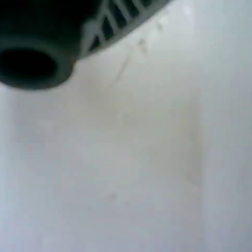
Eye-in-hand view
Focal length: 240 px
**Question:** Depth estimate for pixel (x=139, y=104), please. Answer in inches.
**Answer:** It's about 6.3 in away.

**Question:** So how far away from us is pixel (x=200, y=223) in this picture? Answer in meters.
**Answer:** It's roughly 0.184 m from the lens.

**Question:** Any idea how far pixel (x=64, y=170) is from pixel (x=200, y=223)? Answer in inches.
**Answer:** ~4.3 in

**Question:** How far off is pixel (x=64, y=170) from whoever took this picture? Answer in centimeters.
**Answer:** Maybe 16.5 cm.

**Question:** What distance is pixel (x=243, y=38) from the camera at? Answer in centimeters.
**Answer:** The depth is 15.8 cm.

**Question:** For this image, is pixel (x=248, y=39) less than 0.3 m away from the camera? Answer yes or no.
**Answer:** Yes

